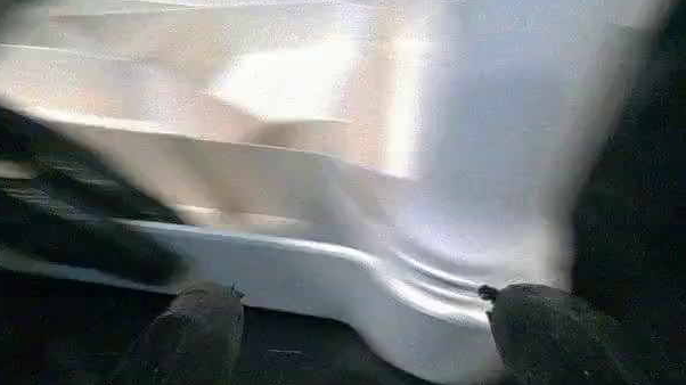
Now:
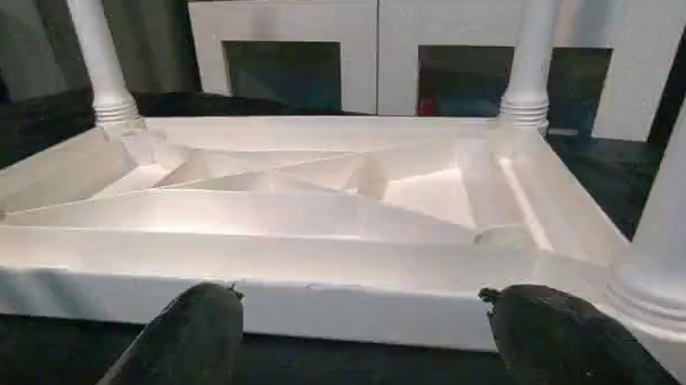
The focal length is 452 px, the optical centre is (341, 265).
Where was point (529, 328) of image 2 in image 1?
on the gripper
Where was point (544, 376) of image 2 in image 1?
on the gripper
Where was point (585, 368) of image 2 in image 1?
on the gripper
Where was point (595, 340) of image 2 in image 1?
on the gripper
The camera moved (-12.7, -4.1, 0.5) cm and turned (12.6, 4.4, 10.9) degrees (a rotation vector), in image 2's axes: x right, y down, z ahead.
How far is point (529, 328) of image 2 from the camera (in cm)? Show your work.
Match in image 1: it moves with the camera, so can't triangulate
Depth by eye ≈ 8.9 cm
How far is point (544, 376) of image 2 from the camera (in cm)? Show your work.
Match in image 1: it moves with the camera, so can't triangulate
Depth by eye ≈ 8.4 cm
